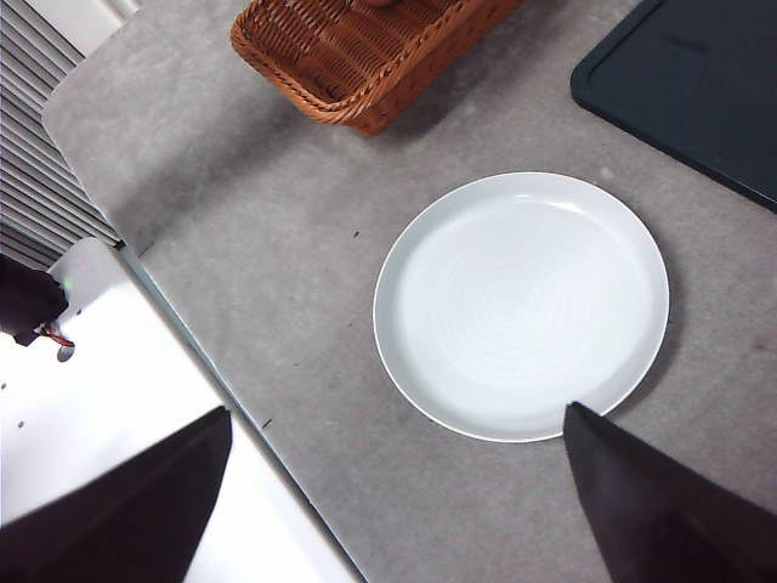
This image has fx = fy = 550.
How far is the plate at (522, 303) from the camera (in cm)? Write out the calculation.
Actual size ≈ 18.7 cm
Edges: (386, 369), (655, 242)
Size in the image = √((655 - 386)² + (369 - 242)²) = 297 px
Distance = focal length · actual size / size in the image = 550 · 18.7 / 297 = 34.6 cm
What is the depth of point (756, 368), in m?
0.304
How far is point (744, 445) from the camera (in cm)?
29.2
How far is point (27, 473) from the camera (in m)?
0.451
